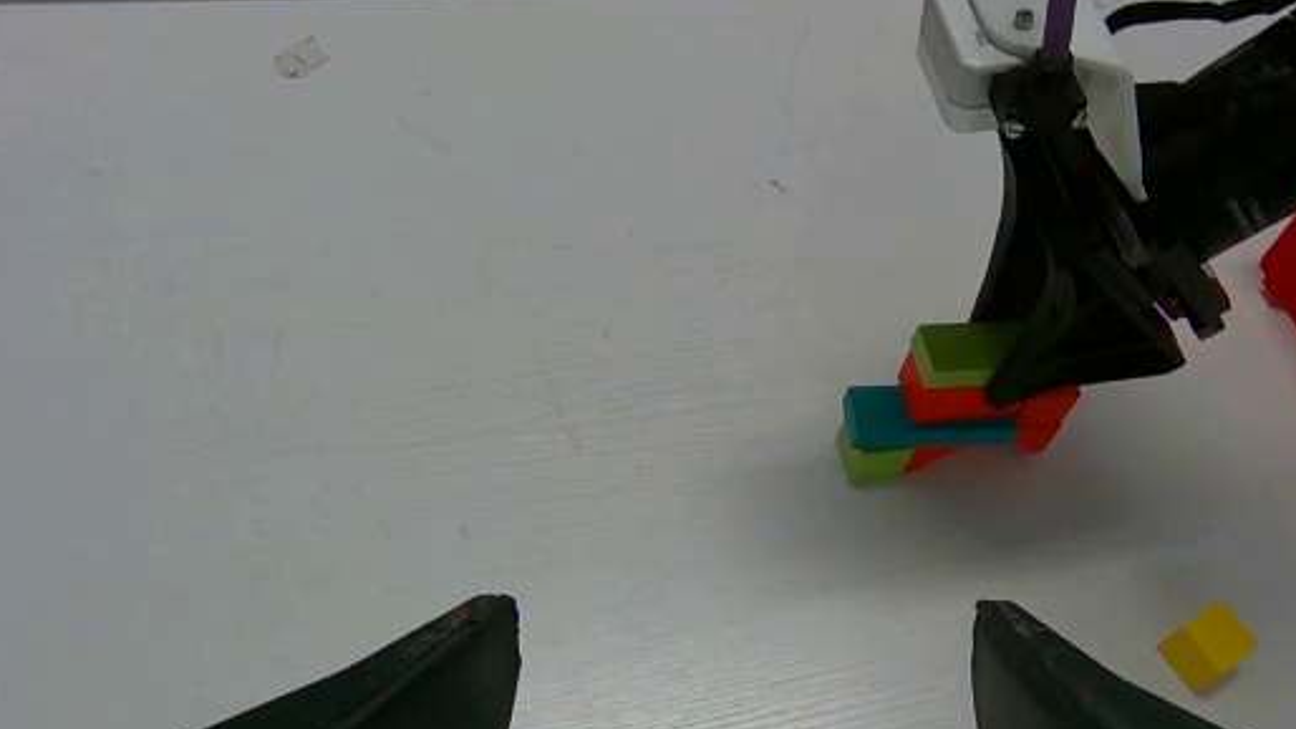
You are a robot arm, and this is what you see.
Operator: Nudge the yellow cube near (1211,644) a little rightward in the picture: are the teal block near (881,425) and the yellow cube near (1211,644) then further apart or closer together?
Robot: Further apart
Operator: Suppose a calibration error shifted a marker from the teal block near (881,425) to the yellow cube near (1211,644). In which direction is the shift, right or left?
Robot: Right
Operator: Cropping away the lower part of the picture bit by bit, which of the yellow cube near (1211,644) or the teal block near (881,425) is the last to remain?
Robot: The teal block
